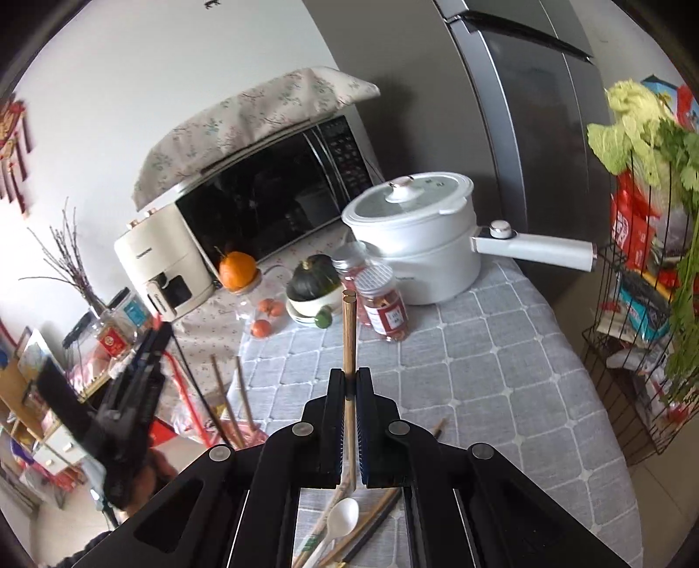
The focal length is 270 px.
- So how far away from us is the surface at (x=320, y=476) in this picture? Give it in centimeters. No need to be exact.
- 7 centimeters
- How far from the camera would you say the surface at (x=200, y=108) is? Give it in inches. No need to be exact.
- 23 inches
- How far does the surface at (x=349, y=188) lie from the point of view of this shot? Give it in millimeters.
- 607 millimeters
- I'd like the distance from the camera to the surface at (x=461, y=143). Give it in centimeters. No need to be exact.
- 49 centimeters
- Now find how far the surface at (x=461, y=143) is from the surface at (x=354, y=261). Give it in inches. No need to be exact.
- 16 inches
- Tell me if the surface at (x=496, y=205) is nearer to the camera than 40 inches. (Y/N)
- Y
